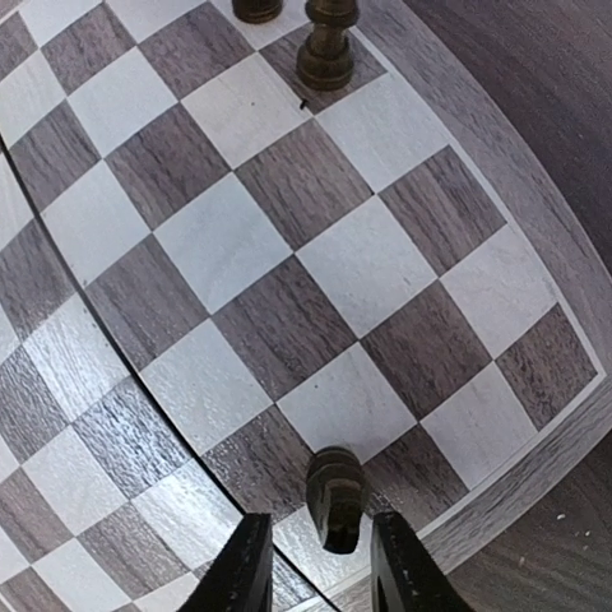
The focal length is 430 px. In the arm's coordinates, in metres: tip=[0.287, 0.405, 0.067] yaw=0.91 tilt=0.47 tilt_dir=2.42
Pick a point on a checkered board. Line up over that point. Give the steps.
Checkered board: at (278, 267)
Where the gripper would land: (321, 534)
Error right in the image: about -0.010 m
Error up in the image: about 0.066 m
Image right, in the arm's axes = (cos(yaw), sin(yaw)) = (cos(0.91), sin(0.91)) = (0.614, 0.790)
Image up, in the arm's axes = (-sin(yaw), cos(yaw)) = (-0.790, 0.614)
Move = error right * image right + error up * image up = -0.010 * (0.614, 0.790) + 0.066 * (-0.790, 0.614) = (-0.058, 0.033) m
Target = tip + move = (0.287, 0.405) + (-0.058, 0.033) = (0.229, 0.438) m
Length of the move = sqrt((-0.058)^2 + 0.033^2) = 0.067 m
Lined up to begin with (within 0.02 m)? 0.067 >= 0.02, so no
